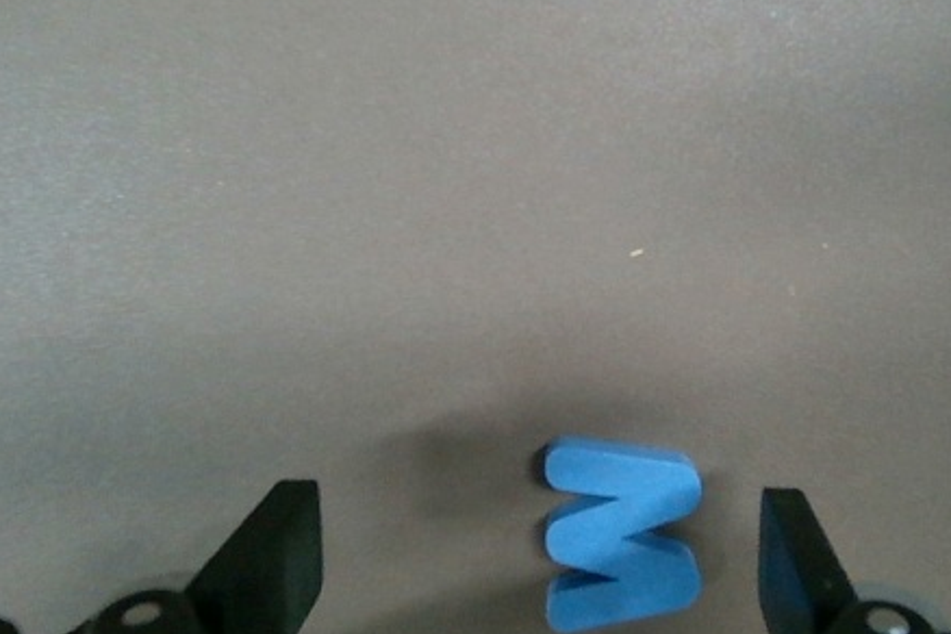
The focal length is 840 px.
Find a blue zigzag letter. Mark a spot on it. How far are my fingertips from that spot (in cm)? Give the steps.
Where the fingertips would meet: pixel (540, 536), depth ≈ 16.4 cm
Blue zigzag letter: pixel (632, 572), depth ≈ 16.8 cm
Forward = object depth - fingertip depth = 16.8 - 16.4 = 0.4 cm
Right of the fingertips ≈ 1.8 cm
Down from the fingertips ≈ 0.9 cm
Distance = √(forward² + right² + down²) = √(0.4² + 1.8² + 0.9²) = 2.1 cm
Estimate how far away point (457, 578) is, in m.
0.173
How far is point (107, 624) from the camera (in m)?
0.110
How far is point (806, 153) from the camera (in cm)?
17.3
